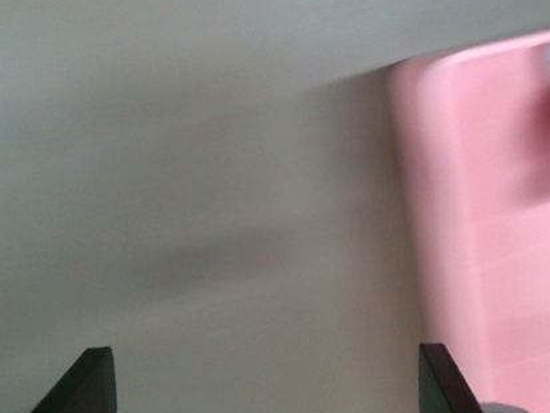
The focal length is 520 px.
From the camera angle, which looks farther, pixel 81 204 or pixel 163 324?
pixel 163 324

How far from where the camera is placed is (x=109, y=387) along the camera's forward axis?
151mm

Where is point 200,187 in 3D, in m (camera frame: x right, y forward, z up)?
(-0.045, 0.320, 0.012)

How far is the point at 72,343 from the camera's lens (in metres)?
0.354

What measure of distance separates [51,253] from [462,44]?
0.284 meters

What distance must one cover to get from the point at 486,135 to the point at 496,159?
0.056 feet

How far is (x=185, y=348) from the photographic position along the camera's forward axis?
35.7 centimetres

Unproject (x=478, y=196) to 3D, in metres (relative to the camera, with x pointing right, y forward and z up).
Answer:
(0.131, 0.325, 0.007)

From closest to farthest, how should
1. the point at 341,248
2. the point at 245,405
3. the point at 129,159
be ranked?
1. the point at 129,159
2. the point at 341,248
3. the point at 245,405

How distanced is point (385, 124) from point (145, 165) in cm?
14.8

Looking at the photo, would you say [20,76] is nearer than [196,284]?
Yes

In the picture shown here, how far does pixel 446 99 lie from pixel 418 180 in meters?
0.053

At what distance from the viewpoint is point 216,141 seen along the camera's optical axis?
1.020ft

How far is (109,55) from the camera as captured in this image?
29.3 cm

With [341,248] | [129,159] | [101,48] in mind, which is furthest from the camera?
[341,248]

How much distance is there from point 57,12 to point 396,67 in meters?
0.195

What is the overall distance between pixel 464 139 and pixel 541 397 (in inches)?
8.21

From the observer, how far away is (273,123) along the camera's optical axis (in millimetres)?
307

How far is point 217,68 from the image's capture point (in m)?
0.297

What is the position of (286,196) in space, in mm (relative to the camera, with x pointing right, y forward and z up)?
(8, 323, 7)

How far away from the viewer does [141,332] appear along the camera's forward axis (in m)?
0.353

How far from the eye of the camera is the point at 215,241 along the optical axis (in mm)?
332

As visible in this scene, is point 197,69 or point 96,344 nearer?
point 197,69
